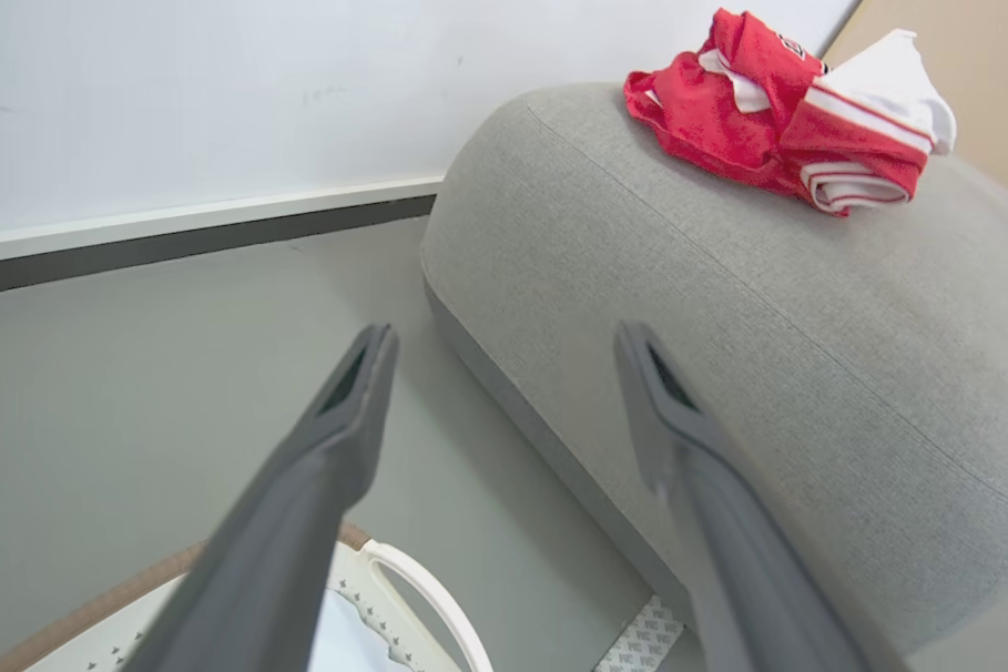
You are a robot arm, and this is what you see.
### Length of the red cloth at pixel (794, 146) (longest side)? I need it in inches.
About 8.3 inches

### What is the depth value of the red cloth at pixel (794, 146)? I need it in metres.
About 0.406 metres

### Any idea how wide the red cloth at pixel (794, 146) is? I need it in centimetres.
About 10.7 centimetres

